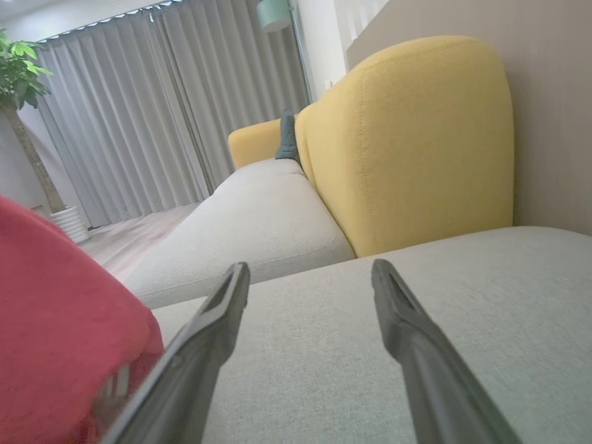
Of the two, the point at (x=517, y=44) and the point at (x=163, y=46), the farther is the point at (x=163, y=46).
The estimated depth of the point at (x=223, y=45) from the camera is 11.3 ft.
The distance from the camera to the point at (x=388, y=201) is 1.8 ft.
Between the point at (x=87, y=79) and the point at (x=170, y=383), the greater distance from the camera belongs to the point at (x=87, y=79).
